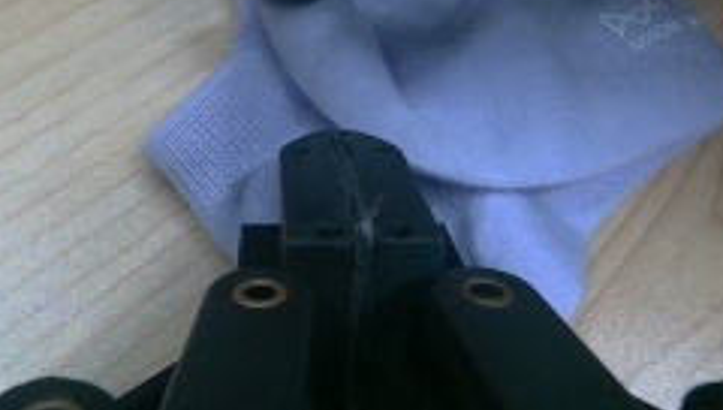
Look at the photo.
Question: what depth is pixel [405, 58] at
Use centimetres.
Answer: 12.3

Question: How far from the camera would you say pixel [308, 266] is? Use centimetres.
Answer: 6.9

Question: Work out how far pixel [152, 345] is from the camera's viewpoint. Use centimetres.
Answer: 10.1

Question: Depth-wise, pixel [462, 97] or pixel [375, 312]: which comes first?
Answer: pixel [375, 312]

